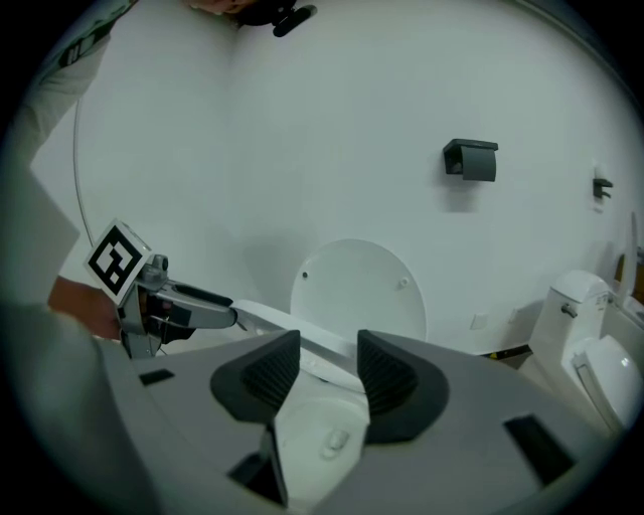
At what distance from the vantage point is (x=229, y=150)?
0.676 m

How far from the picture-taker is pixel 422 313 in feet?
0.886

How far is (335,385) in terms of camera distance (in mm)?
347

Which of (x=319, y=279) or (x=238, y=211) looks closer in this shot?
(x=319, y=279)

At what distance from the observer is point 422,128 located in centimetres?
40.2

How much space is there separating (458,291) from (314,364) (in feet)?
2.108

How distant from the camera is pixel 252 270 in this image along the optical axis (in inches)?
34.22

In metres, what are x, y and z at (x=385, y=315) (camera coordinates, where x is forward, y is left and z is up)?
(0.320, -0.133, -0.137)

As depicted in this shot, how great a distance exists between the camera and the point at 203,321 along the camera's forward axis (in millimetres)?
129

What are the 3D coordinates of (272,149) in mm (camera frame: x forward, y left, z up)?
(603, 258, 498)

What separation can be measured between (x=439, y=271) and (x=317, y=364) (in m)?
0.573

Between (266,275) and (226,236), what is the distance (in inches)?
11.94

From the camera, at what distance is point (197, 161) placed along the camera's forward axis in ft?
1.694

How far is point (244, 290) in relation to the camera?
811 mm

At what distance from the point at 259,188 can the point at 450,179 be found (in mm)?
834

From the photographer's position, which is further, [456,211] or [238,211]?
[238,211]

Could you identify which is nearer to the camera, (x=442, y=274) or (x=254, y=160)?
(x=442, y=274)

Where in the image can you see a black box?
(471,158)
